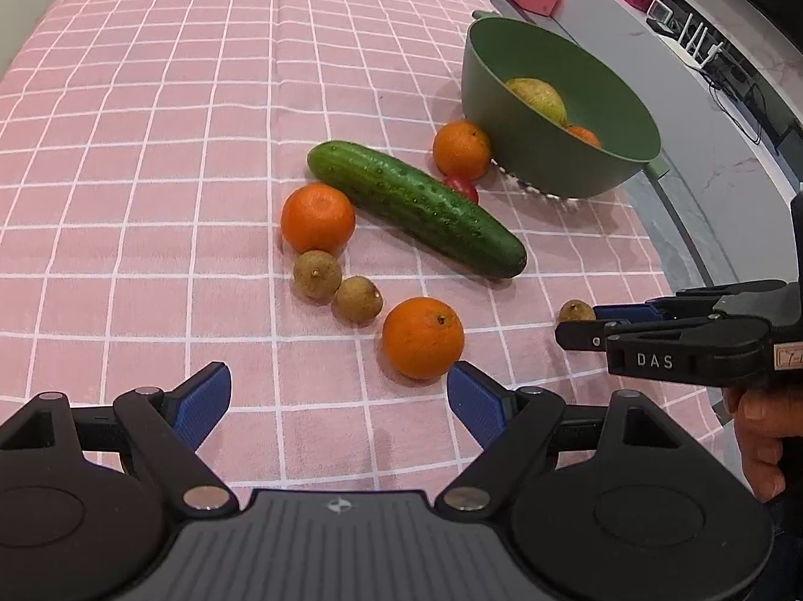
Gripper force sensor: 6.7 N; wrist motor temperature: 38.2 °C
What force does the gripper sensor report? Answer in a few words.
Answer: 6.7 N
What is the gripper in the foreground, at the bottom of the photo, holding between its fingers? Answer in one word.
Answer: Nothing
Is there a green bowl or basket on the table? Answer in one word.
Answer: Yes
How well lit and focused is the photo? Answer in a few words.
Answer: Well lit and mostly sharp
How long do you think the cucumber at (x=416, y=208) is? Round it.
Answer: 16 centimeters
